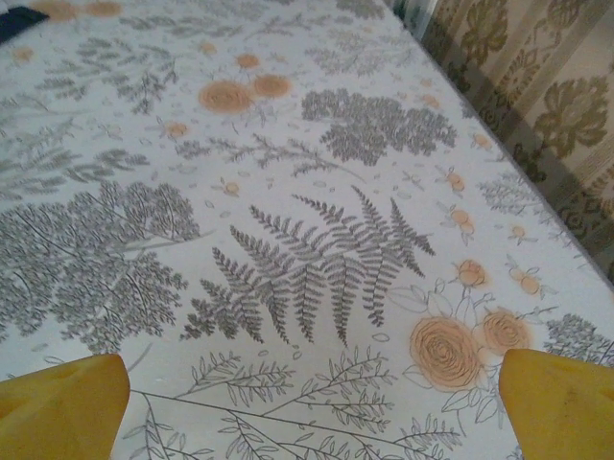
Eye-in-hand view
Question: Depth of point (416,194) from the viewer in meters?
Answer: 0.266m.

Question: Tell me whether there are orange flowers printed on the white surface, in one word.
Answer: Yes

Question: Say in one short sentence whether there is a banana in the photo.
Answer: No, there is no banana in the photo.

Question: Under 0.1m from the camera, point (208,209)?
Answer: No.

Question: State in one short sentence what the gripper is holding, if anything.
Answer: The gripper isn't holding anything.

